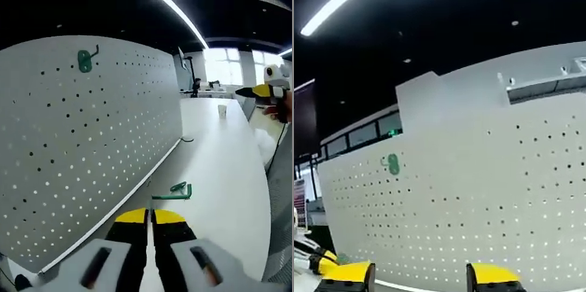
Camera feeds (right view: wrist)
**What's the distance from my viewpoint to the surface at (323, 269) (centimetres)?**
25.6 centimetres

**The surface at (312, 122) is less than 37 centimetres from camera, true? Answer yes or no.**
no

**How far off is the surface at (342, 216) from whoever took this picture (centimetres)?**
48.8 centimetres

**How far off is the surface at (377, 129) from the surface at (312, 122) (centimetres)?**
367.4 centimetres

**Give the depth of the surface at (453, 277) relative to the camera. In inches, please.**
13.7 inches

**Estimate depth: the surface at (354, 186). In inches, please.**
18.3 inches

